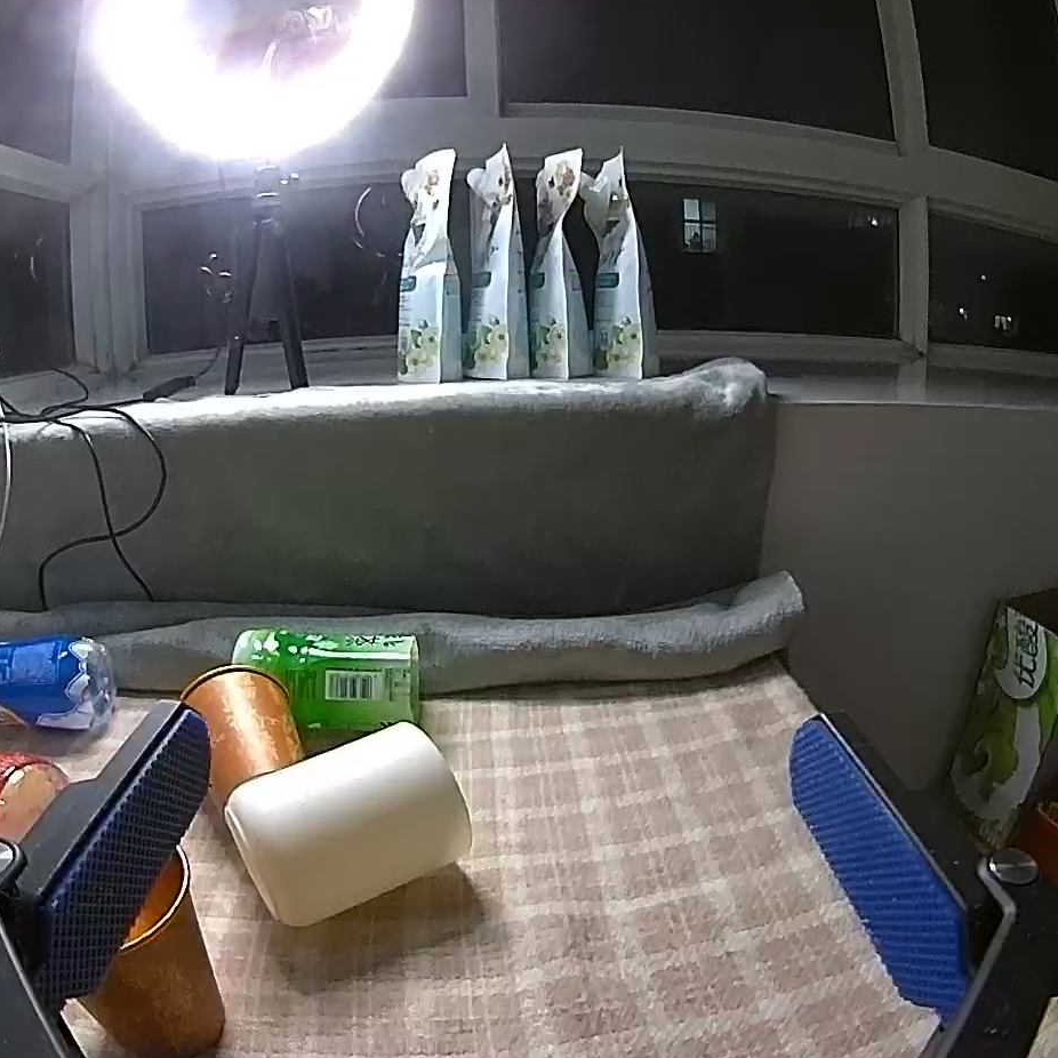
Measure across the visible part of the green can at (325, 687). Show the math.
True size ≈ 5.9 cm
Endpoints: (323, 728), (328, 634)
Apparent size = sqrt((328 - 323)^2 + (728 - 634)^2) = 94 px
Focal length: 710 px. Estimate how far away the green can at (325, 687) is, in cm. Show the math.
Depth = focal length * true size / apparent size = 710 * 5.9 / 94 = 44.6 cm
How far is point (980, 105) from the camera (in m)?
1.110
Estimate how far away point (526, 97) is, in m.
1.120
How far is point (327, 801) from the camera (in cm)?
27.2
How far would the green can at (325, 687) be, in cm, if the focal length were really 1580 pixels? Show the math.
Depth = focal length * true size / apparent size = 1580 * 5.9 / 94 = 99.2 cm
